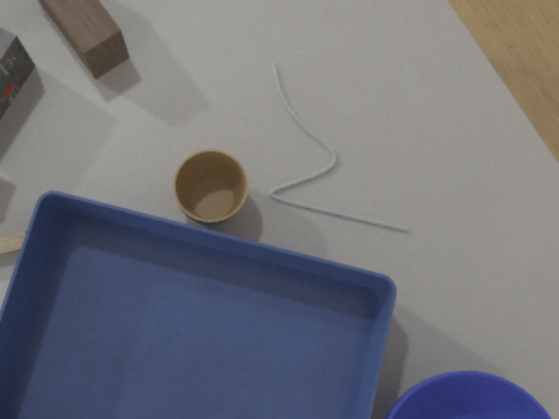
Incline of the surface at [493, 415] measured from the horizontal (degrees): 42
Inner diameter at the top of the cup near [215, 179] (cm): 6.4
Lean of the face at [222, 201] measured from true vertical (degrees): 89
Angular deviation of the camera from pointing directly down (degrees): 14
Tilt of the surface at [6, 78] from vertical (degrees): 0
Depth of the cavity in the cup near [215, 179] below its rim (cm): 4.9
